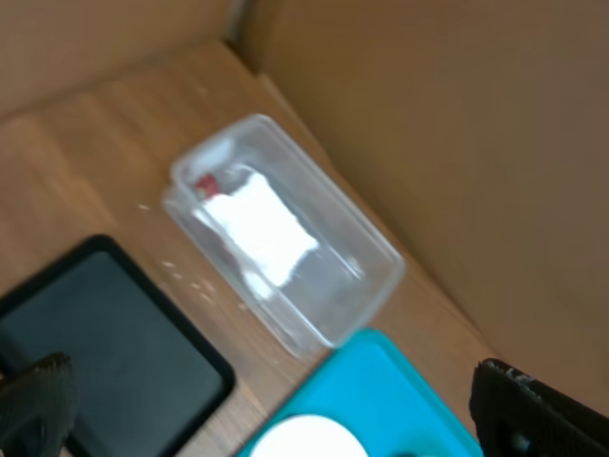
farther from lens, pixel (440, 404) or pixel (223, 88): pixel (223, 88)
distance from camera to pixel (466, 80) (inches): 21.0
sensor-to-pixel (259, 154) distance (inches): 26.4
